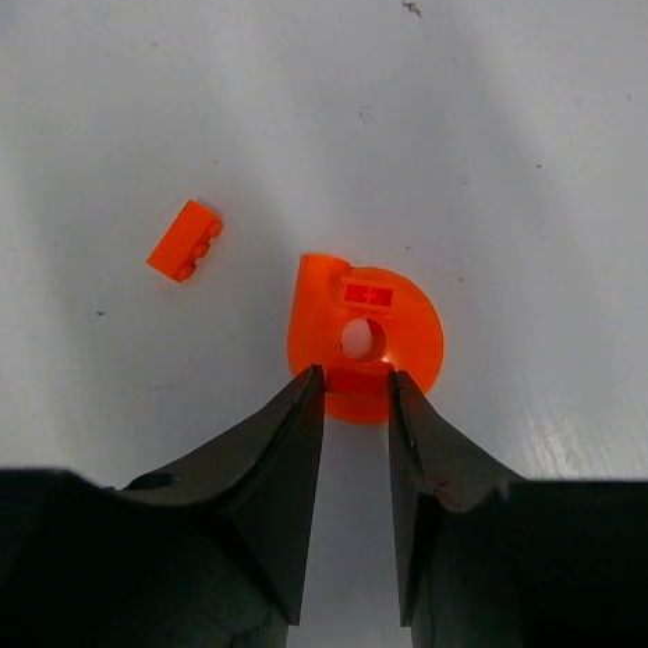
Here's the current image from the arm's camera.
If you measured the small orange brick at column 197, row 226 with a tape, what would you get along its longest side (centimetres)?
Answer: 2.3 cm
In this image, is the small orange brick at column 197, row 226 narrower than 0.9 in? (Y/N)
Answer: Y
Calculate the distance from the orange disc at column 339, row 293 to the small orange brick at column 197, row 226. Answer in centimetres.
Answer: 4.9 cm
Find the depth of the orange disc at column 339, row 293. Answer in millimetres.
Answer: 154 mm
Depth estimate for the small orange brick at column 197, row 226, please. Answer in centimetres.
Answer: 16.4 cm
